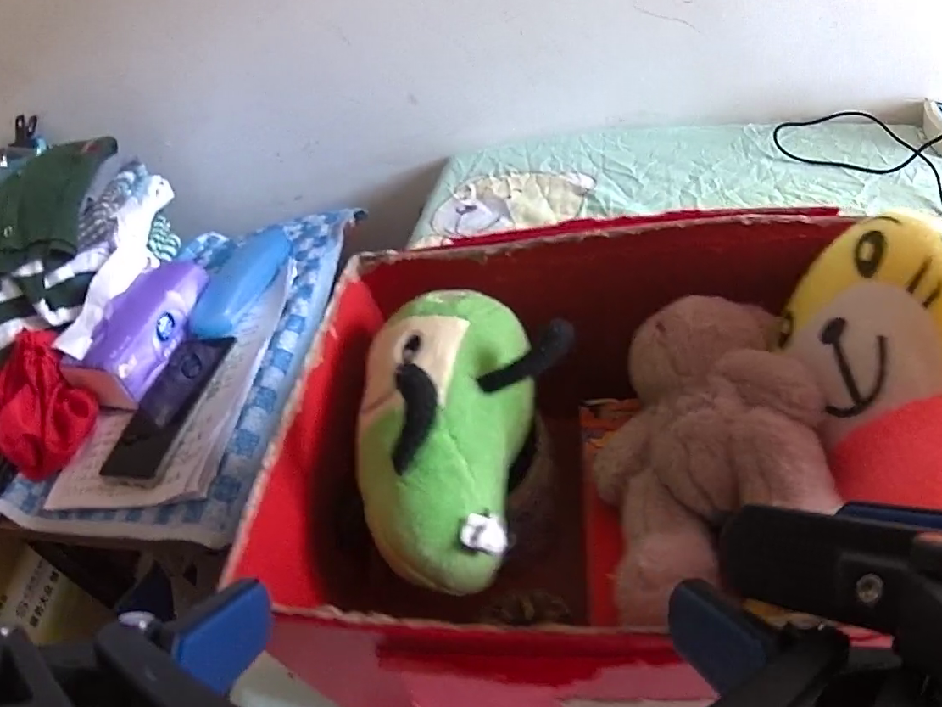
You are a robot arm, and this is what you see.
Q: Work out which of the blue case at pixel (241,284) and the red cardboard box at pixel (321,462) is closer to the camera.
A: The red cardboard box
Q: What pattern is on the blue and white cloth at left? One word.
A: Checkered
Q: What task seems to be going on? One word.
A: Sorting
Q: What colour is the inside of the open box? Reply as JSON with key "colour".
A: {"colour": "red"}
